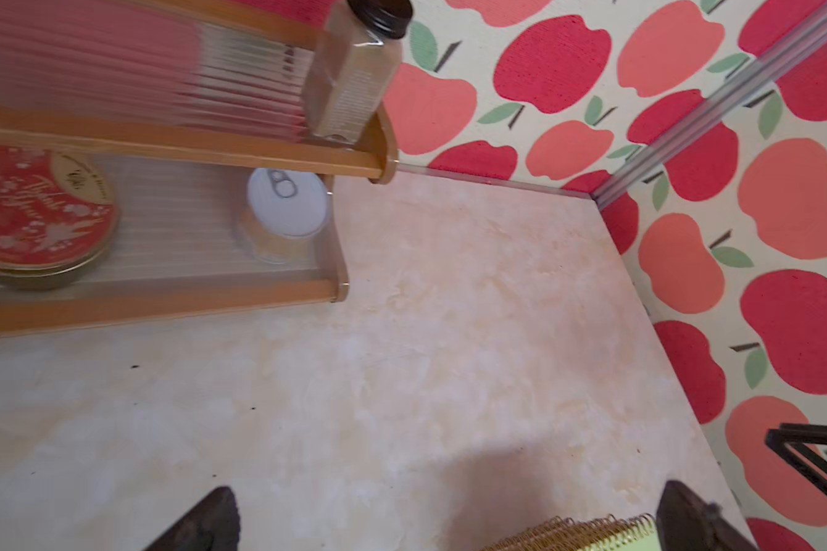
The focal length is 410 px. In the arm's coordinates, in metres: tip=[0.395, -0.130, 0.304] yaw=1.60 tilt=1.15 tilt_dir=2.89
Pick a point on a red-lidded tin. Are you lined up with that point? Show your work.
Red-lidded tin: at (24, 213)
Where the gripper would land, going straight down: (231, 550)
Offset right in the picture: about -0.189 m
Offset up in the picture: about 0.182 m
Picture right, in the arm's axes = (cos(yaw), sin(yaw)) = (cos(1.60), sin(1.60)) = (-0.029, 1.000)
Picture up, in the arm's axes = (-sin(yaw), cos(yaw)) = (-1.000, -0.029)
Move = offset right * picture right + offset up * picture up = -0.189 * (-0.029, 1.000) + 0.182 * (-1.000, -0.029) = (-0.177, -0.194) m
Target = tip + move = (0.395, -0.130) + (-0.177, -0.194) = (0.218, -0.324) m
Distance to move = sqrt((-0.177)^2 + (-0.194)^2) = 0.263 m
Lined up (within 0.02 m)? 0.263 >= 0.02, so no
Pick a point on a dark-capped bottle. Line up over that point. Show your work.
Dark-capped bottle: at (358, 60)
Where the gripper would land, going straight down: (231, 550)
Offset right in the picture: about -0.022 m (measured parallel to the ground, though from here the point appears right of the landing spot)
Offset up in the picture: about 0.242 m
Picture right, in the arm's axes = (cos(yaw), sin(yaw)) = (cos(1.60), sin(1.60)) = (-0.029, 1.000)
Picture up, in the arm's axes = (-sin(yaw), cos(yaw)) = (-1.000, -0.029)
Move = offset right * picture right + offset up * picture up = -0.022 * (-0.029, 1.000) + 0.242 * (-1.000, -0.029) = (-0.241, -0.029) m
Target = tip + move = (0.395, -0.130) + (-0.241, -0.029) = (0.154, -0.159) m
Distance to move = sqrt((-0.241)^2 + (-0.029)^2) = 0.243 m
Lined up already (within 0.02 m)? 0.243 >= 0.02, so no
